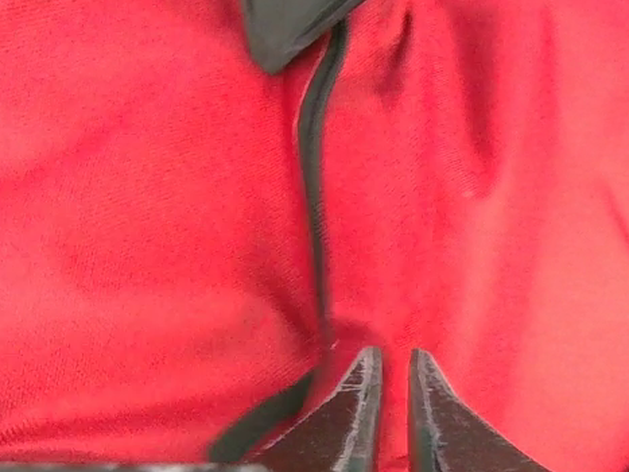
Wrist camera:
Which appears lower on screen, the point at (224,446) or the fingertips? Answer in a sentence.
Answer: In the 2D image, the point at (224,446) appears lower than the fingertips.
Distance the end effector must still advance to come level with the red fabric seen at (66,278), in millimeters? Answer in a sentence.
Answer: Counting only the direction the gripper points, the red fabric seen at (66,278) is ahead of the jaw tips by 29 mm.
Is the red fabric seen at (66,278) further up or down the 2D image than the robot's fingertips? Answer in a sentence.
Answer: The red fabric seen at (66,278) is further up in the 2D image.
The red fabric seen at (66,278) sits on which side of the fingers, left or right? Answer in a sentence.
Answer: In this image, the red fabric seen at (66,278) sits on the gripper's left.
